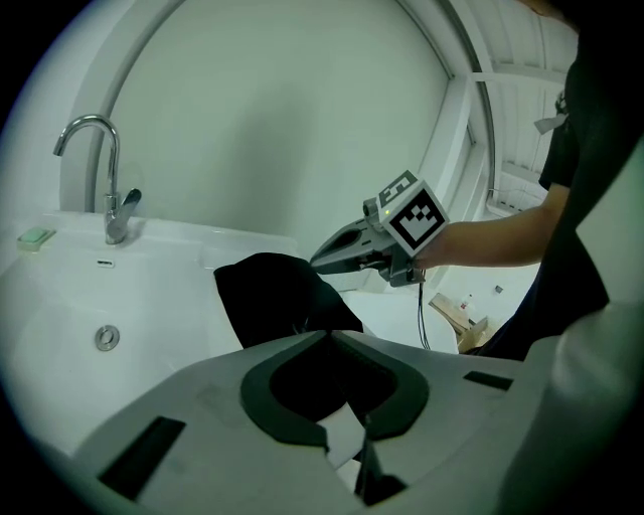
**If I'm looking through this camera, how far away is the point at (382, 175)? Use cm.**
75.5 cm

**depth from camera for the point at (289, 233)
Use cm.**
64.4 cm

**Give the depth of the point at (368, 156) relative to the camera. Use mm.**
653 mm

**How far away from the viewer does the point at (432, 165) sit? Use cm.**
82.6 cm

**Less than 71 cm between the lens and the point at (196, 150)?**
yes

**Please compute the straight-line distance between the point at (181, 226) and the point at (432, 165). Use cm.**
135.6 cm

